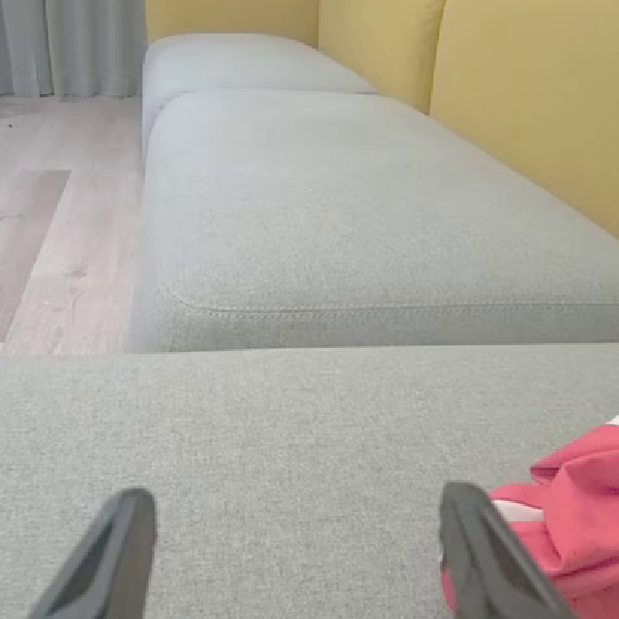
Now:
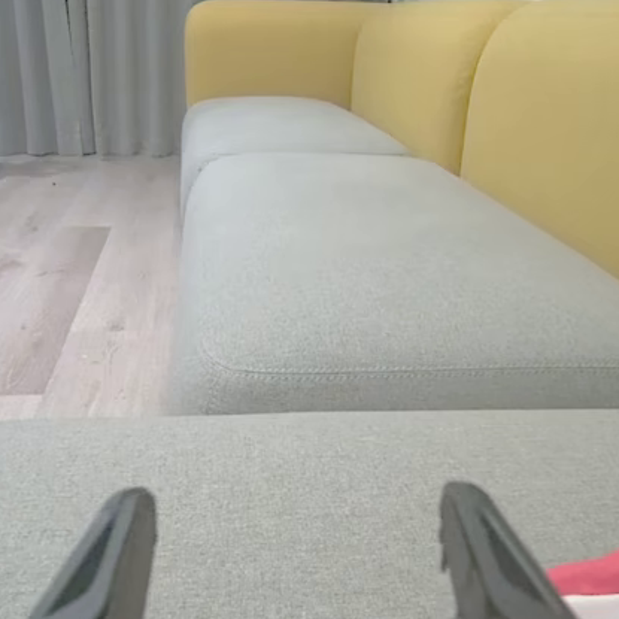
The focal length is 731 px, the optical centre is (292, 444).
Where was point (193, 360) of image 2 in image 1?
[155, 298]
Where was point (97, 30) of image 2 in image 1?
out of view
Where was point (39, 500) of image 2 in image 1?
out of view
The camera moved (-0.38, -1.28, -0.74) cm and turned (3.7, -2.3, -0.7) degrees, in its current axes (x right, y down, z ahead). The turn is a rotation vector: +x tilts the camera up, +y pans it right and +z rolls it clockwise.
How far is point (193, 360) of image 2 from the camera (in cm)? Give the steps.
Same point in image 1: (155, 298)
Lens distortion: small
Corrected for the turn = (155, 298) rotated by (-3.7, 2.3, 0.7) degrees = (188, 346)
Disparity in y = 346 - 360 = -14 px
Pixels from centre = 346 - 444 = -98 px
Depth = (focal length · move down - pixels from centre · move ahead) / disparity = (731 · (-1.28) - (-98) · (-0.74)) / (-14) = (-935.68 - 72.52) / (-14) = -1008.2 / (-14) = 72.0 cm
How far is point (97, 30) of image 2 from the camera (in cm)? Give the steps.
Same point in image 1: out of view, so can't triangulate
Estimated depth ≈ 331.1 cm
